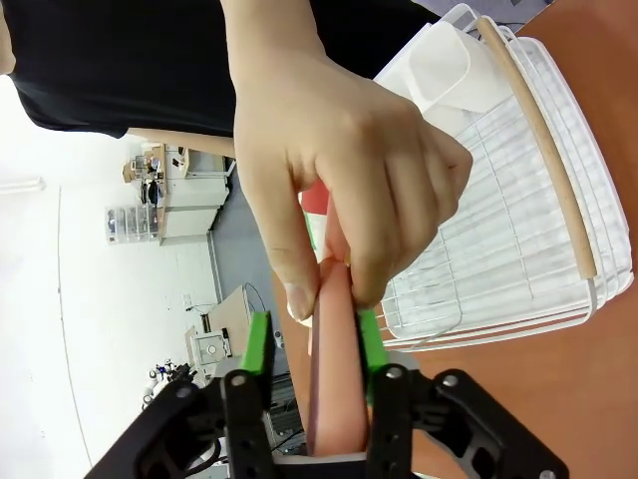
Operator: Find a handle. Give the pixel, then the depth in cm. If something is missing from the image, reply "None".
Robot: x=334, y=389, 10.9 centimetres
